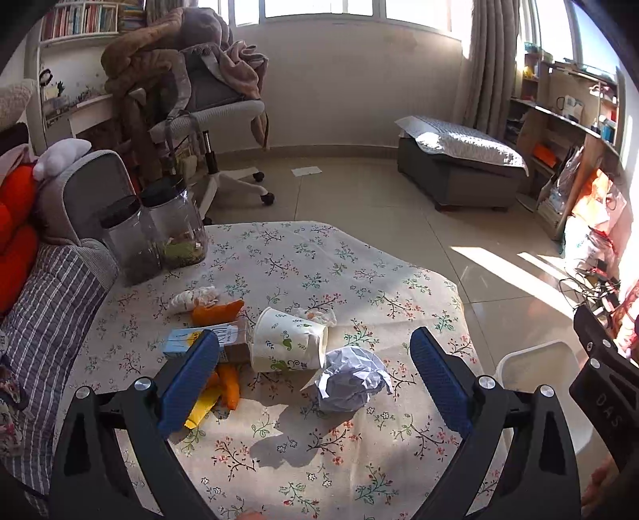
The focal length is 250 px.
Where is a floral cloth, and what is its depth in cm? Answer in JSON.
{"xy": [280, 457], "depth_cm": 20.2}
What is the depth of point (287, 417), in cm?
24.2
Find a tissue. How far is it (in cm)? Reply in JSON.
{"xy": [354, 374], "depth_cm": 20.0}
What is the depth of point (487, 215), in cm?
105.0
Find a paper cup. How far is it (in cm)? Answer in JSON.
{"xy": [287, 342], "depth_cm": 26.1}
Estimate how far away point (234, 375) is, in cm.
26.4
